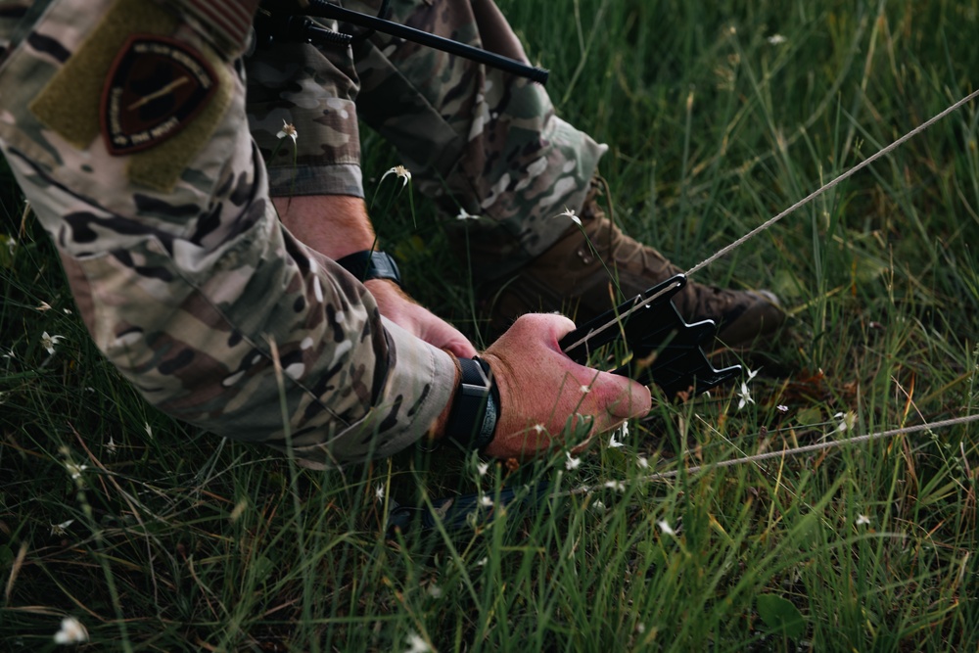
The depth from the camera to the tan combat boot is 1265 mm.
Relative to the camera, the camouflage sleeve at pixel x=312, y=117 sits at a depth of 1073 mm.
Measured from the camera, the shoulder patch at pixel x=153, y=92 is 752 mm away.
